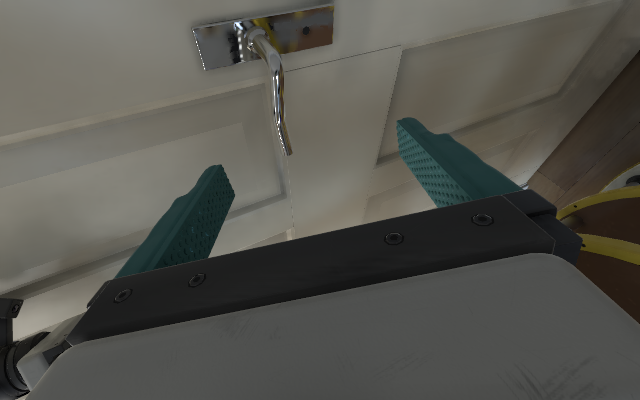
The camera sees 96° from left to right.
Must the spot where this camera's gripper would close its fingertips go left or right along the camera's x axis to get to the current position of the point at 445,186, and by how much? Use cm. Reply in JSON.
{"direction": "right", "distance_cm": 5.5}

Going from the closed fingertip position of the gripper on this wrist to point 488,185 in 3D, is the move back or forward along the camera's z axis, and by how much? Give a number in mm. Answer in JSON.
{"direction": "back", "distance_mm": 89}

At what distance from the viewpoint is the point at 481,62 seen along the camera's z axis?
0.50m

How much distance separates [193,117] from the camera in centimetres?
34.0

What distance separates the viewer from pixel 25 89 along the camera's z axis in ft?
0.80

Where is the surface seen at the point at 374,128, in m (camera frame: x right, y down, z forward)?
(0.093, -0.122, 0.490)

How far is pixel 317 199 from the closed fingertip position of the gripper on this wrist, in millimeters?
381

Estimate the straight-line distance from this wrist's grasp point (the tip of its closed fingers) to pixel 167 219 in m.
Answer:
0.09

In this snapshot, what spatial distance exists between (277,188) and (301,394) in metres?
0.47

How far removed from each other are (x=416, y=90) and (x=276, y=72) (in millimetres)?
294

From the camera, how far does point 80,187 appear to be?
333 millimetres

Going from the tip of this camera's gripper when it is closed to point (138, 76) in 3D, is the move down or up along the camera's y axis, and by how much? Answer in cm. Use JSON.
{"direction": "up", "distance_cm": 9.3}

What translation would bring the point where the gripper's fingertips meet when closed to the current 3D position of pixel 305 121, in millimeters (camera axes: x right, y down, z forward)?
(-15, -86, 226)

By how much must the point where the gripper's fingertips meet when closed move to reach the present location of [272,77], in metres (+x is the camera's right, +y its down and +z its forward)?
(-0.039, -0.090, 0.088)

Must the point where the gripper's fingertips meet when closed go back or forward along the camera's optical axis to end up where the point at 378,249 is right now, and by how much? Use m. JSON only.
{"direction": "back", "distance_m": 0.117}

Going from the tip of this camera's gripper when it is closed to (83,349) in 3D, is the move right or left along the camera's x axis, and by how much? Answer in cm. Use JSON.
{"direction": "left", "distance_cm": 4.5}

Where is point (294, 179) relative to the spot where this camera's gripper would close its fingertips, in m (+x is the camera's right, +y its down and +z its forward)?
(-0.038, -0.009, 0.306)

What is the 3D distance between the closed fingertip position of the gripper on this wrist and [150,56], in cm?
20.6

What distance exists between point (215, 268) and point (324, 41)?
32.7 centimetres

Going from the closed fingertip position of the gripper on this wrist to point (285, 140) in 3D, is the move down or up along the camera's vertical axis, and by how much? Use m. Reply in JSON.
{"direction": "up", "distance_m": 0.043}
